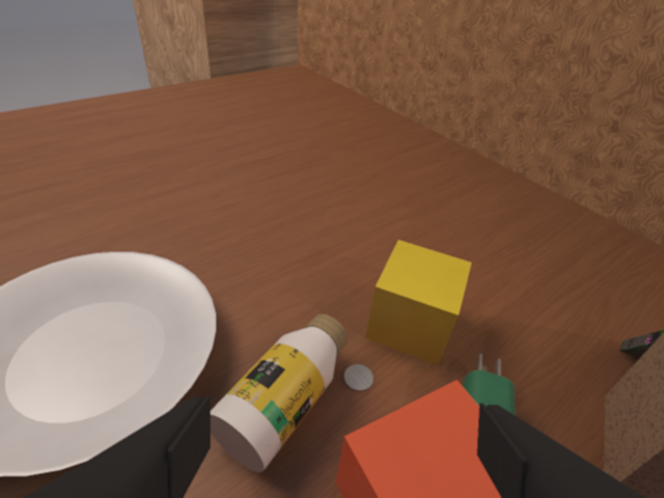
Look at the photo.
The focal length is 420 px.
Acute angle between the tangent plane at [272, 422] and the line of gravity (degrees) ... 46
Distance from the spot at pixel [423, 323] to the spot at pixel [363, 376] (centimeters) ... 5.8
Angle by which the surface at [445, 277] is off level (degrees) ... 0
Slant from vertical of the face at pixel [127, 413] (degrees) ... 62
